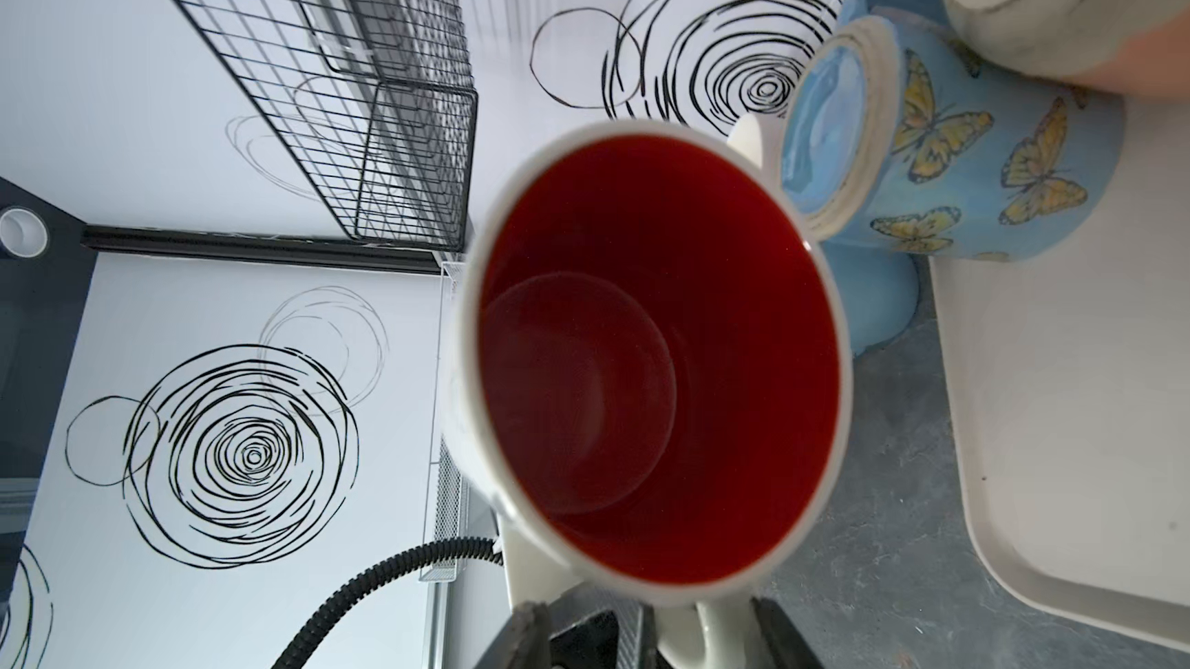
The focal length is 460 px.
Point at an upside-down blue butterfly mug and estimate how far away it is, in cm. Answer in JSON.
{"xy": [1002, 162], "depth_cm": 17.9}
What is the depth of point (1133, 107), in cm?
18.5
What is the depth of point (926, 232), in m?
0.199
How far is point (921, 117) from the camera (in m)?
0.168
